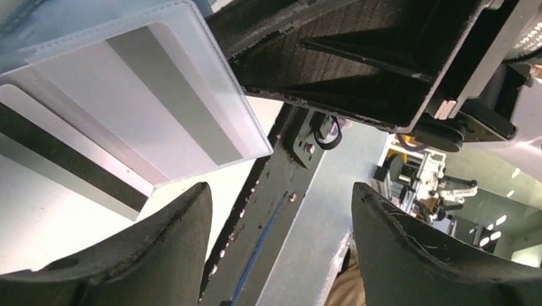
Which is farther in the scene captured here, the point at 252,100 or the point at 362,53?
the point at 252,100

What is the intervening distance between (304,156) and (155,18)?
0.26 meters

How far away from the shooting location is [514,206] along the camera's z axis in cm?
416.4

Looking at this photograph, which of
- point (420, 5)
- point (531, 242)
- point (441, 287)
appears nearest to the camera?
point (441, 287)

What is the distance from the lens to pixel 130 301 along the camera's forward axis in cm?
7.1

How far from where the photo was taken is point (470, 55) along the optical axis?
0.14 m

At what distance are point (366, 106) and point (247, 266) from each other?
235mm

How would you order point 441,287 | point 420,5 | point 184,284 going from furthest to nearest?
point 420,5
point 184,284
point 441,287

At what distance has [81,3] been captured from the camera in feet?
0.41

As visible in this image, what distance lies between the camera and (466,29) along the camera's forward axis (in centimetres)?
12.5

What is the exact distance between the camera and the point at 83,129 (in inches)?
5.43

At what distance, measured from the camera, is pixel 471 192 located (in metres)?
2.23

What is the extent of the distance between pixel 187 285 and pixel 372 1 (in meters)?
0.11

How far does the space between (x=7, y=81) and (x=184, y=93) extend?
0.169 ft

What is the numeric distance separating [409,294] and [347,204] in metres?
0.57

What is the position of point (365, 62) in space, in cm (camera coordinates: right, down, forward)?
(3.4, -3.3, 13.7)

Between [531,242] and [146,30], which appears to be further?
[531,242]

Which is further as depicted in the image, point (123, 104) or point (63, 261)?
point (123, 104)

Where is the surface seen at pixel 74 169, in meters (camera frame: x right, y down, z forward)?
(-0.072, 0.006, 0.141)

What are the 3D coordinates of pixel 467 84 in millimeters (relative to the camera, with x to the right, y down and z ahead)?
(76, -26, 142)

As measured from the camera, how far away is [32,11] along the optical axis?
0.12 metres

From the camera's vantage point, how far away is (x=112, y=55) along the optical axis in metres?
0.11

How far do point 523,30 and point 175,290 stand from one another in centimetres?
15.5
